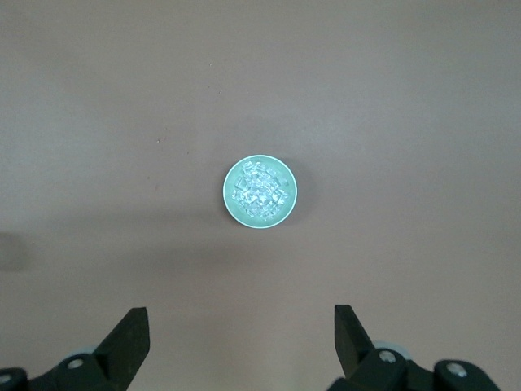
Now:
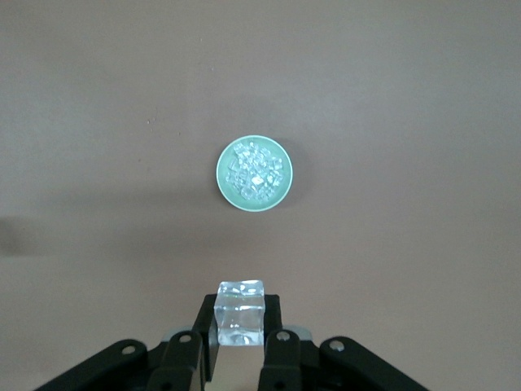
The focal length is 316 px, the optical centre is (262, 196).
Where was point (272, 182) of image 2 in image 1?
[277, 201]
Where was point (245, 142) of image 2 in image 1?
[251, 162]
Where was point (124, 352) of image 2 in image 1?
on the gripper
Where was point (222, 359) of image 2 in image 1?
[226, 378]
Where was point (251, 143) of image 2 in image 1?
[258, 163]
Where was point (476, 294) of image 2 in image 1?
[480, 313]
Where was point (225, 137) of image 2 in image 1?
[231, 156]
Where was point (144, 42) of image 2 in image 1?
[156, 67]
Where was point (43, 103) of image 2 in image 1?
[59, 123]
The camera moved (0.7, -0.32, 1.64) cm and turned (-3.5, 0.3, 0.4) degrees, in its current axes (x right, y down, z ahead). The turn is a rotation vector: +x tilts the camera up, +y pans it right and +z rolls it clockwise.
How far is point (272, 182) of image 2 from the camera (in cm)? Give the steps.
In image 1: (277, 201)
Lens distortion: small
With the camera's turn undone = (277, 201) rotated by (3.5, -0.3, -0.4) degrees = (275, 182)
Parallax in x = 275 - 272 = 3 px, too small to triangulate
Depth by eye ≈ 57.9 cm
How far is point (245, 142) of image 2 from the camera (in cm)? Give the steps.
In image 1: (251, 162)
Lens distortion: small
With the camera's turn undone = (251, 162) rotated by (3.5, -0.3, -0.4) degrees = (249, 142)
Parallax in x = 249 - 245 = 4 px, too small to triangulate
Depth by eye ≈ 56.5 cm
